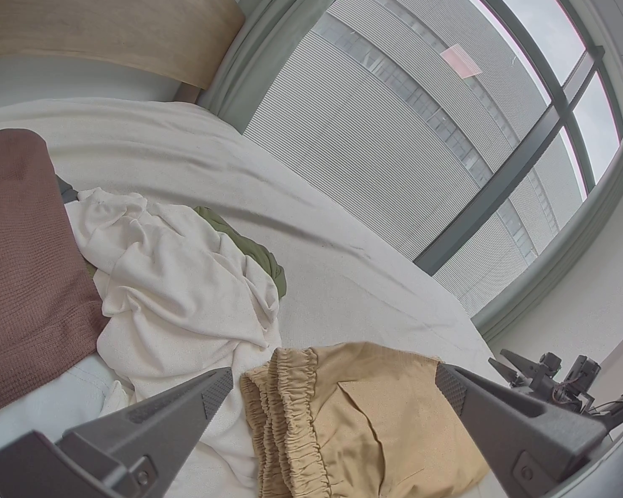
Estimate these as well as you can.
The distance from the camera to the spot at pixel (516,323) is 129.5 cm.
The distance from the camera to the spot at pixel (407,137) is 103.8 cm.
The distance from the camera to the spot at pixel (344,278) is 45.2 cm.
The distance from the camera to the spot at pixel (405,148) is 106.6 cm.
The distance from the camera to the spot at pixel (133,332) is 11.4 cm.
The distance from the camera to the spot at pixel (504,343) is 131.6 cm.
